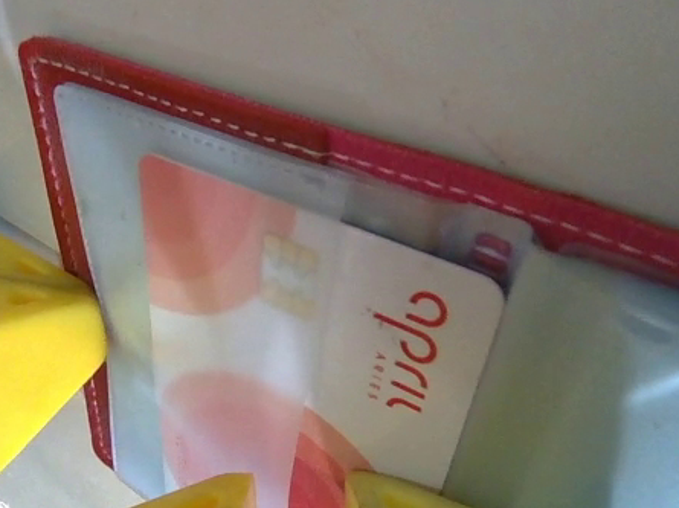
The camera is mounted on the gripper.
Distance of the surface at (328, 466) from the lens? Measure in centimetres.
9.2cm

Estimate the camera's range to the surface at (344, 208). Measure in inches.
2.8in

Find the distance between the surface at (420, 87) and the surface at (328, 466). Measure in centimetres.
5.8cm

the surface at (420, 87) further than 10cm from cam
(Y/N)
N

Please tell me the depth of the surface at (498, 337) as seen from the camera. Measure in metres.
0.068m

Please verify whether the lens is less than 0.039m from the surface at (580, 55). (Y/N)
N

